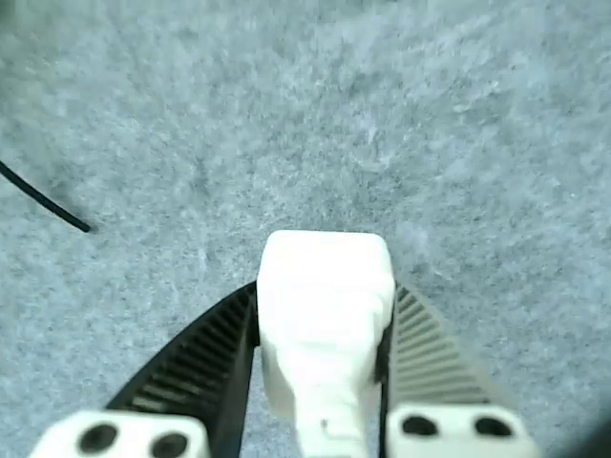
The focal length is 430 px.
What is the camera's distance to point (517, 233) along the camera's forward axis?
0.17m

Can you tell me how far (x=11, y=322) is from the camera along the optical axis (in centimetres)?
20.4

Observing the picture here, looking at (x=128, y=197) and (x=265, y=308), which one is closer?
(x=265, y=308)

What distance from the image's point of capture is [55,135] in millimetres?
156

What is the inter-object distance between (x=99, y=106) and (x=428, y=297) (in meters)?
0.15

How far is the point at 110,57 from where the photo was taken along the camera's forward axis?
0.14 meters

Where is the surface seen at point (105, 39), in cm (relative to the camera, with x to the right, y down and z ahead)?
(-6.4, -6.0, 13.8)

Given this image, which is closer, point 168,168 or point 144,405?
point 144,405

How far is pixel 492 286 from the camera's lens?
19.0 cm

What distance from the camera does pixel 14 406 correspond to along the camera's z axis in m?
0.23

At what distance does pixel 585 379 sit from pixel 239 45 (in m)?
0.23

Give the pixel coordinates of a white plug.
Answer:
[324,334]

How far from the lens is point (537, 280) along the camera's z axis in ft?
0.62

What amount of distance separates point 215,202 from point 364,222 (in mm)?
60

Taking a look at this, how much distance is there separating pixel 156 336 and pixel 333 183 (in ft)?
0.38

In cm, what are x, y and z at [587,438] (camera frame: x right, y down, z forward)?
(15.7, 11.7, 24.0)

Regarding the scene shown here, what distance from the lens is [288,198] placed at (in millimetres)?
169
